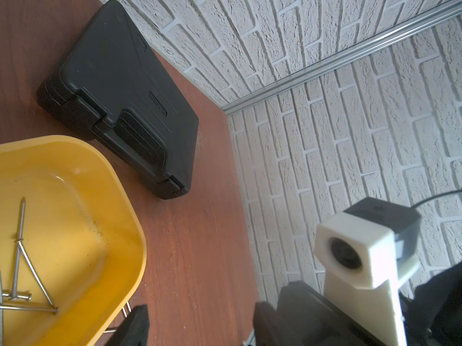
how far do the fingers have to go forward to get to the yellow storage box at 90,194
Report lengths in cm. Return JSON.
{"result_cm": 16.0}
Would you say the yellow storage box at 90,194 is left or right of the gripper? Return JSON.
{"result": "left"}
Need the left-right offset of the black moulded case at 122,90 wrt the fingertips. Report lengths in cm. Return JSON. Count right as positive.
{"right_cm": -10.3}
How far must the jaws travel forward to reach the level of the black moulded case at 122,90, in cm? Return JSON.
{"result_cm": 23.2}
